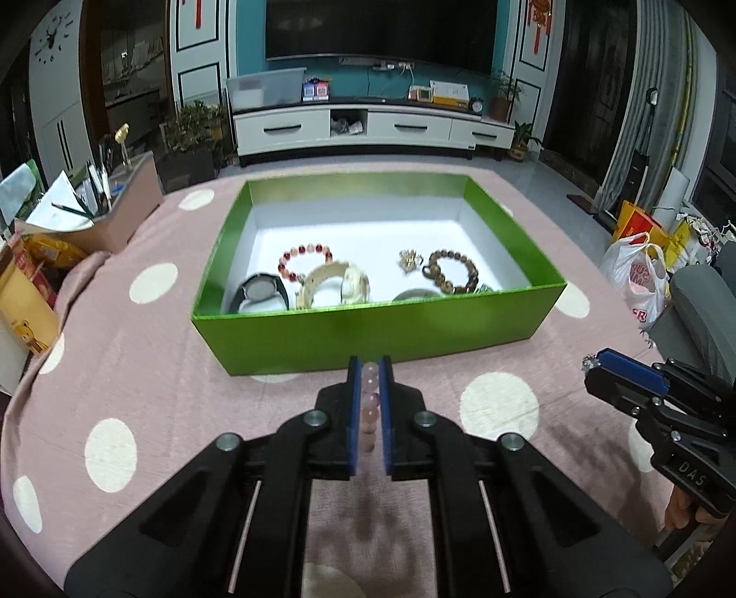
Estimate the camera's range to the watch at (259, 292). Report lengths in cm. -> 24.6 centimeters
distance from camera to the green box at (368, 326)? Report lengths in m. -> 0.178 meters
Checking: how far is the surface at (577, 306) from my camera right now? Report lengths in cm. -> 27.5 centimeters
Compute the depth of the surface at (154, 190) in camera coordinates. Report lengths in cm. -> 37.9 centimeters
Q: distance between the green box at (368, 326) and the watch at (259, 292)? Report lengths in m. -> 0.122 meters
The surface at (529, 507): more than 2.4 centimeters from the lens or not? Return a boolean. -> true
